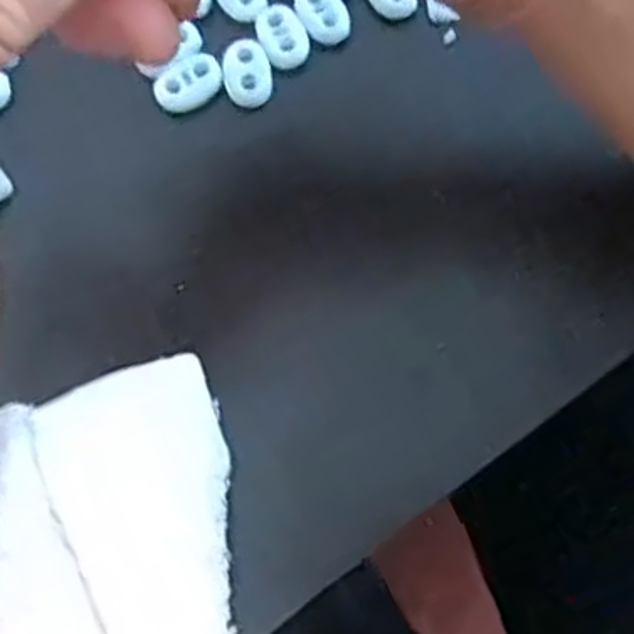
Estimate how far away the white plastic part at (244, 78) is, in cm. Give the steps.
Endpoints: (247, 38), (247, 109)
Actual size: about 2.3 cm
Size in the image = 109 - 38 = 71 px
Focal length: about 970 px
Depth = focal length * actual size / size in the image = 970 * 2.3 / 71 = 31.4 cm
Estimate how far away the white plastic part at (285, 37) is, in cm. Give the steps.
Endpoints: (267, 7), (299, 67)
Actual size: about 2.2 cm
Size in the image = sqrt((299 - 267)^2 + (67 - 7)^2) = 68 px
Depth = focal length * actual size / size in the image = 970 * 2.2 / 68 = 31.4 cm
